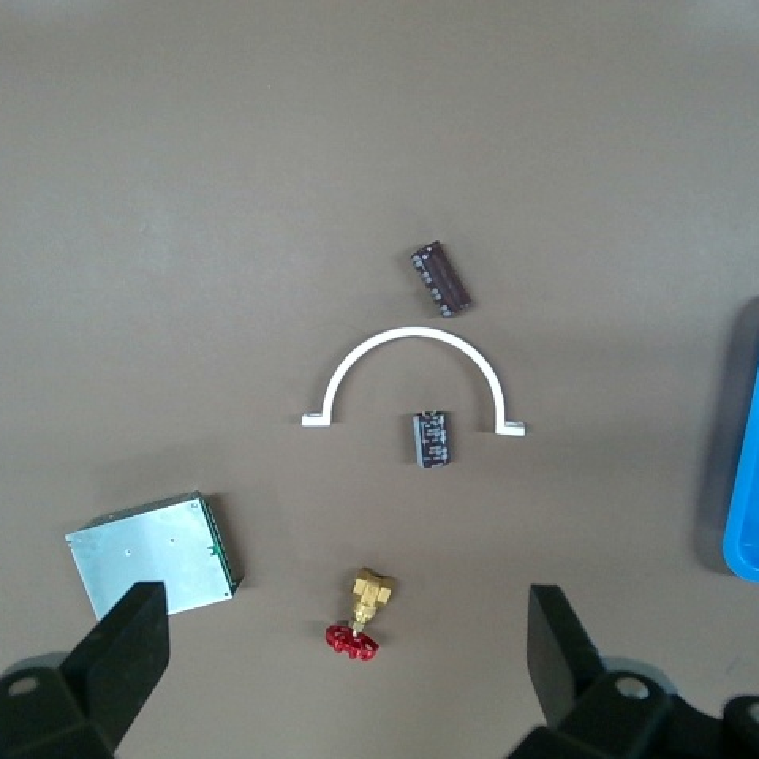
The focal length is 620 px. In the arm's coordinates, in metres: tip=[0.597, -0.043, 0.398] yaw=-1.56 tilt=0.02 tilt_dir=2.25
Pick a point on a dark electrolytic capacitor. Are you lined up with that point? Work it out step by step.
Dark electrolytic capacitor: at (432, 264)
Where the gripper would land: (383, 409)
Gap right in the image: about 0.045 m
Gap up in the image: about 0.128 m
Image right, in the arm's axes = (cos(yaw), sin(yaw)) = (cos(-1.56), sin(-1.56)) = (0.011, -1.000)
Image up, in the arm's axes = (-sin(yaw), cos(yaw)) = (1.000, 0.011)
Move = gap right * image right + gap up * image up = 0.045 * (0.011, -1.000) + 0.128 * (1.000, 0.011) = (0.128, -0.044) m
Target = tip + move = (0.597, -0.043) + (0.128, -0.044) = (0.725, -0.087) m
Distance to move = sqrt(0.128^2 + (-0.044)^2) = 0.135 m
Lined up (within 0.02 m)? 0.135 >= 0.02, so no
